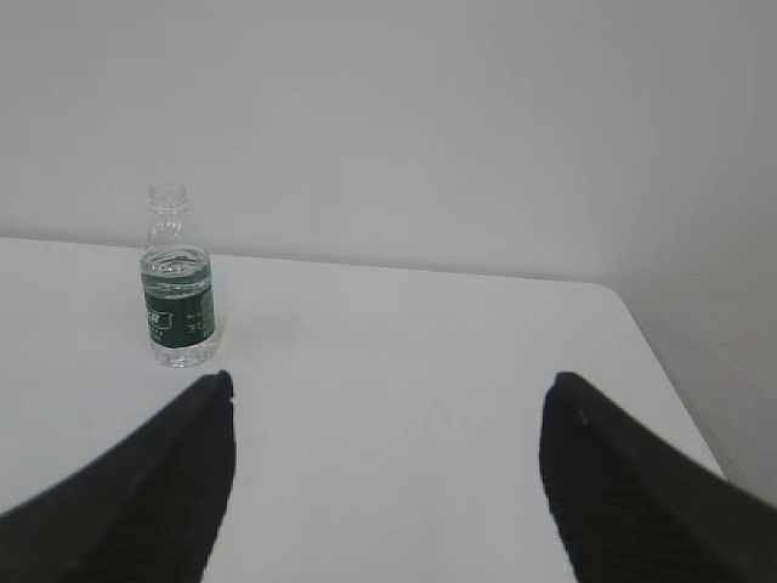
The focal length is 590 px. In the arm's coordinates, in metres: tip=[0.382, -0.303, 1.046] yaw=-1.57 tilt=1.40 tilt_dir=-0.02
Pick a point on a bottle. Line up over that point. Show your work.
Bottle: at (177, 283)
Going straight down, the gripper lands: below the image
Error right in the image ≈ -0.153 m
Error up in the image ≈ 0.344 m
Image right, in the arm's axes = (cos(yaw), sin(yaw)) = (cos(-1.57), sin(-1.57)) = (0.001, -1.000)
Image up, in the arm's axes = (-sin(yaw), cos(yaw)) = (1.000, 0.001)
Move = error right × image right + error up × image up = -0.153 × (0.001, -1.000) + 0.344 × (1.000, 0.001) = (0.344, 0.153) m
Target = tip + move = (0.382, -0.303) + (0.344, 0.153) = (0.726, -0.150) m
Distance to move = √(0.344² + 0.153²) = 0.376 m
Lined up to begin with (within 0.02 m)? 0.376 ≥ 0.02, so no
